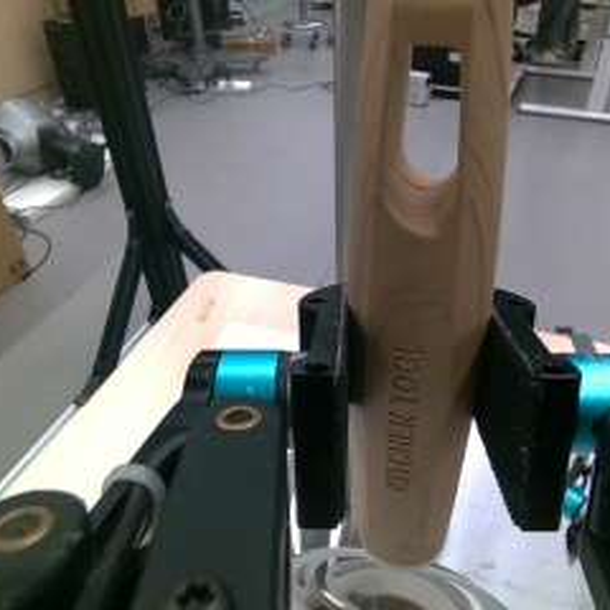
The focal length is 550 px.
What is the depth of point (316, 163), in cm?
228.1
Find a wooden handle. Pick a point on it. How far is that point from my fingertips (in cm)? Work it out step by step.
Where the fingertips would meet: pixel (409, 336), depth: about 11.2 cm
Wooden handle: pixel (423, 222), depth: about 8.4 cm
Forward = object depth - fingertip depth = 8.4 - 11.2 = -2.8 cm
Right of the fingertips: about -0.1 cm
Down from the fingertips: about -1.9 cm
Total distance = sqrt(forward^2 + right^2 + down^2) = sqrt((-2.8)^2 + (-0.1)^2 + (-1.9)^2) = 3.4 cm
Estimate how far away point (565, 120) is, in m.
2.74
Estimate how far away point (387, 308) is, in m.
0.09
